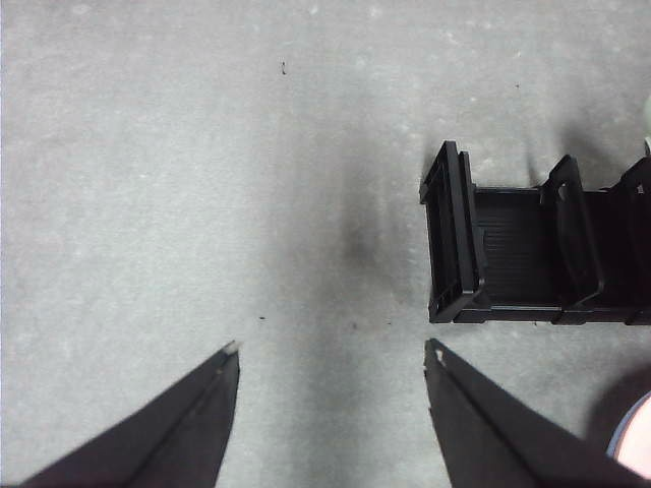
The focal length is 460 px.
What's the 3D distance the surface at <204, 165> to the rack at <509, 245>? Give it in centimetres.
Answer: around 27.7 cm
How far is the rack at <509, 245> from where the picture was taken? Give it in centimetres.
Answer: around 39.8 cm
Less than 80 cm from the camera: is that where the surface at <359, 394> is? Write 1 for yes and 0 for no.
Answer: 1
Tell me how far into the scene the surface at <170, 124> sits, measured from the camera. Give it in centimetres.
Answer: around 43.2 cm
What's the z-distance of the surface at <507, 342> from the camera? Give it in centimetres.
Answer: around 36.8 cm
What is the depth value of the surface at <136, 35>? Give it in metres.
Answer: around 0.473 m
